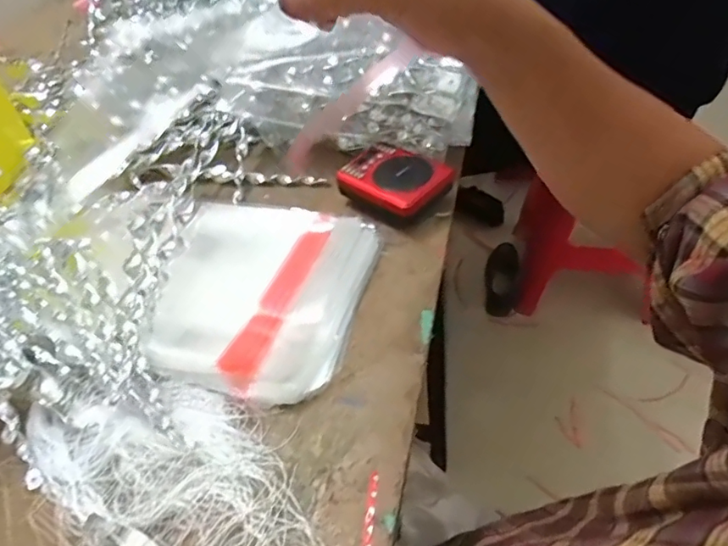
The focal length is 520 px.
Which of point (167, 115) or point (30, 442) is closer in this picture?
point (30, 442)

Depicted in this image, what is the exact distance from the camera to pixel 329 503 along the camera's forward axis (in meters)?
0.402

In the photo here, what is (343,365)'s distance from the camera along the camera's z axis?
19.21 inches

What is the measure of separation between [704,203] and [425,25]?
190mm

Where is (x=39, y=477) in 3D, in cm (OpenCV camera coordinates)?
(-27.4, 17.3, 44.4)

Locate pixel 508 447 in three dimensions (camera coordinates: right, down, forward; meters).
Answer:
(0.340, 0.410, 1.222)

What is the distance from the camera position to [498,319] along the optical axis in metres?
1.448

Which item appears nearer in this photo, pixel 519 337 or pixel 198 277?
pixel 198 277

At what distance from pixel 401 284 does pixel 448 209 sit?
15.0cm

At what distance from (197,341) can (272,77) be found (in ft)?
1.189

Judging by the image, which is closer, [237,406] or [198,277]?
[237,406]

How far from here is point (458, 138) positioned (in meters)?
0.666

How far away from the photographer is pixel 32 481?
44.1 cm

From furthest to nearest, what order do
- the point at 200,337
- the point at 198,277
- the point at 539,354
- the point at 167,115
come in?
the point at 539,354, the point at 167,115, the point at 198,277, the point at 200,337

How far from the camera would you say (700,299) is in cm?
28.1

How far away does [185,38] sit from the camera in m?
0.993

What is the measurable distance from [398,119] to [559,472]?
0.915m

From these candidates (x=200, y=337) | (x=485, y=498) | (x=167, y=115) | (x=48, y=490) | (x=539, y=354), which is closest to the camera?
(x=48, y=490)

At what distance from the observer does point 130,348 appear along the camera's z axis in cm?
49.1

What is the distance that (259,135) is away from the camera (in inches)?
31.16

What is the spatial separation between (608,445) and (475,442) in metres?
0.298

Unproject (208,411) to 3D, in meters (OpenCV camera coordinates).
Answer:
(-0.139, 0.124, 0.467)

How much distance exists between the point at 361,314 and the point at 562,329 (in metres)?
0.990
